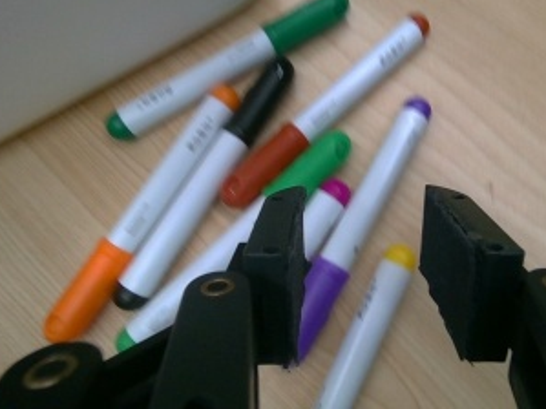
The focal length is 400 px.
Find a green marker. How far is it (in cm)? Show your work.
Pixel: (320, 11)
Opposite edges: (220, 51), (234, 77)
Span in pixels = sqrt((234 - 220)**2 + (77 - 51)**2) = 30 px
Actual span ~ 1.4 cm
Distance = focal length * actual span / span in pixels = 400 * 1.4 / 30 = 18.7 cm
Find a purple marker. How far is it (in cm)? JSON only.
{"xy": [335, 260], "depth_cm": 16.9}
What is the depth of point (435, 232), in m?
0.094
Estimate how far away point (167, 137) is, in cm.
19.6
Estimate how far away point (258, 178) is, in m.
0.178
